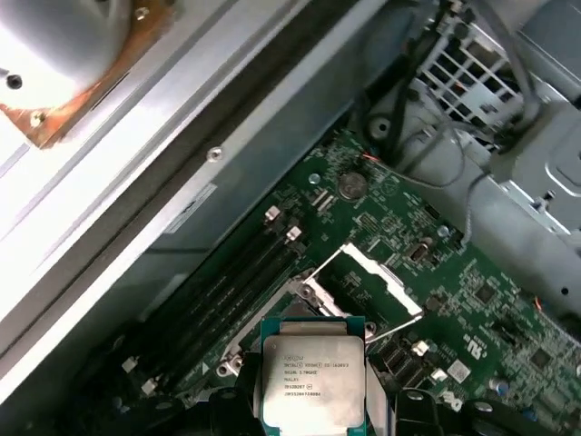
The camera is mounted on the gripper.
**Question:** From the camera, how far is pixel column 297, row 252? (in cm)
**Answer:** 25.9 centimetres.

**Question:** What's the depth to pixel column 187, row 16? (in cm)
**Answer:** 30.3 centimetres.

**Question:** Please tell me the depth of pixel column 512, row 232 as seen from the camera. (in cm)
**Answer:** 27.4 centimetres.

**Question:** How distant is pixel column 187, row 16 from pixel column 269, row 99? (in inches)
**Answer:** 9.6 inches.

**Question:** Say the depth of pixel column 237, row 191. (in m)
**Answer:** 0.201 metres.

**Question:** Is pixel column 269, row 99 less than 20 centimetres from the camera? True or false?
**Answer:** True.

